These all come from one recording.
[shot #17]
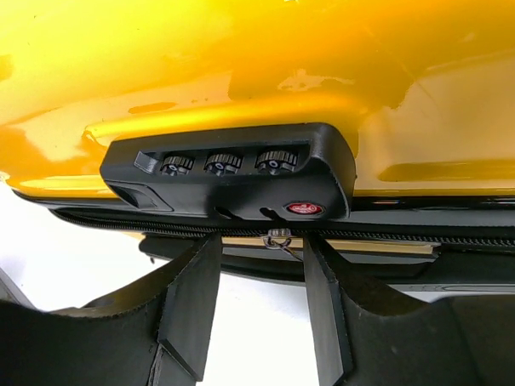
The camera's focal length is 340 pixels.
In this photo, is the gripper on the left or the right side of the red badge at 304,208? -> Left
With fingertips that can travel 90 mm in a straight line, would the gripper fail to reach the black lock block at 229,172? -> No
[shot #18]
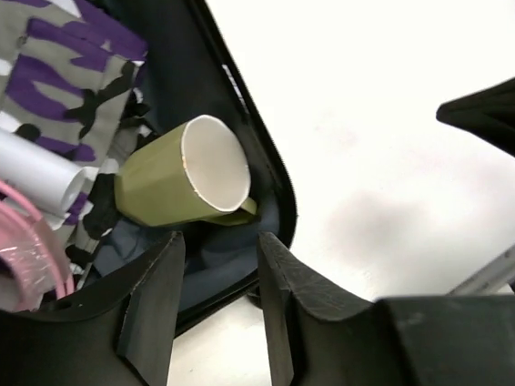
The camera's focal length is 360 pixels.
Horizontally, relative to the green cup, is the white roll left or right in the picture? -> Left
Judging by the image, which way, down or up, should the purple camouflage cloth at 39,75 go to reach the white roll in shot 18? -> Down
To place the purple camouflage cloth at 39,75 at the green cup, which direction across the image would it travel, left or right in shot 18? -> Right
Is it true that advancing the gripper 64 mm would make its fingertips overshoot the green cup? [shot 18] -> No
